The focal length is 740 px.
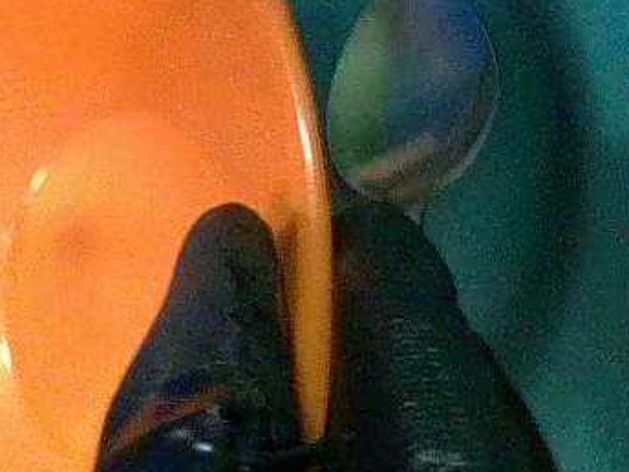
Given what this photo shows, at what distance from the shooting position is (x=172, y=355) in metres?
0.069

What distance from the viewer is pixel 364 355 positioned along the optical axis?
2.76 inches

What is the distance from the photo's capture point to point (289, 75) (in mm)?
85

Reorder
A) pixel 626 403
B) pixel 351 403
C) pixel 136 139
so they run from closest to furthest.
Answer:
pixel 351 403
pixel 626 403
pixel 136 139

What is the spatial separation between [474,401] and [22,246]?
0.486 ft

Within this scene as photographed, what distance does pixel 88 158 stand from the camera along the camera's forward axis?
6.62 inches

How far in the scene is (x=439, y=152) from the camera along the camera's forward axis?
14.7cm

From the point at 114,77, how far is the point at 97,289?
47 millimetres

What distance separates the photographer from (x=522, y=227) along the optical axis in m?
0.132

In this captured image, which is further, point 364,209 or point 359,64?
point 359,64

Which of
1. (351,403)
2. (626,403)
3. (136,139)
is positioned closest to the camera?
(351,403)

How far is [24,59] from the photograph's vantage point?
0.168 m

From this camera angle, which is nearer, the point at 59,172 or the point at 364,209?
the point at 364,209

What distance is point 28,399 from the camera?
0.177 metres

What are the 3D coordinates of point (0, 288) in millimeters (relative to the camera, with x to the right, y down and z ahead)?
(-81, 14, 187)

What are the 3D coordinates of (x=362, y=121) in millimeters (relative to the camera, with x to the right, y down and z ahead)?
(10, -24, 158)

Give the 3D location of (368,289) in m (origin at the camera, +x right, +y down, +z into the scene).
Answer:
(0.005, 0.005, 0.074)

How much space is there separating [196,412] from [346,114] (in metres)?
0.107

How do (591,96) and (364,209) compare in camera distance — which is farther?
(591,96)

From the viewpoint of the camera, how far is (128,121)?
157 mm

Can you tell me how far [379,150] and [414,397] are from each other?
94 millimetres

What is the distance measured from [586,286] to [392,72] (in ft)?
0.200
